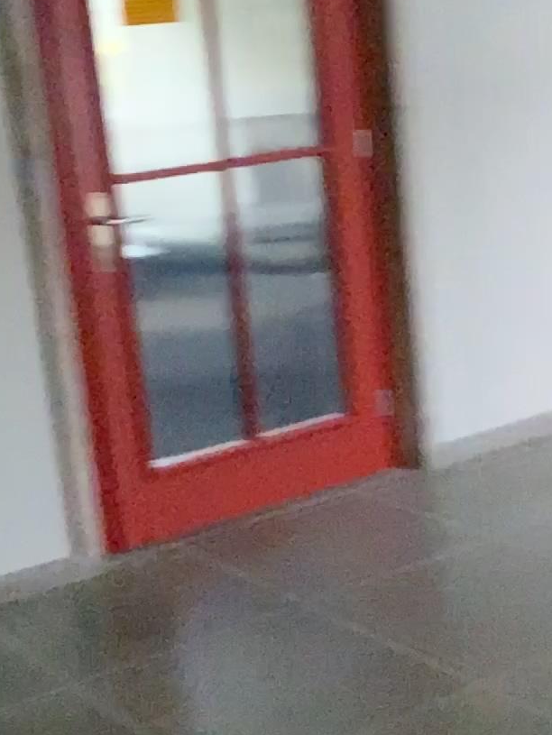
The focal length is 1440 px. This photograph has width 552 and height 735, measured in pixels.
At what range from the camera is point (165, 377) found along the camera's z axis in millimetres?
4559

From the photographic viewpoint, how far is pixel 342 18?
14.9ft

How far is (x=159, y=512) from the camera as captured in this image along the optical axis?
444 cm

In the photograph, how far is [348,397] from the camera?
4804 millimetres

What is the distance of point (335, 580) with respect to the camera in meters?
3.92

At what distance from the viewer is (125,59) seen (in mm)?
4239

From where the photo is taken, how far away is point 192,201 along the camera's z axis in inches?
178

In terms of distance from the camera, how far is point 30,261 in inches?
161

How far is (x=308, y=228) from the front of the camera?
4.79m
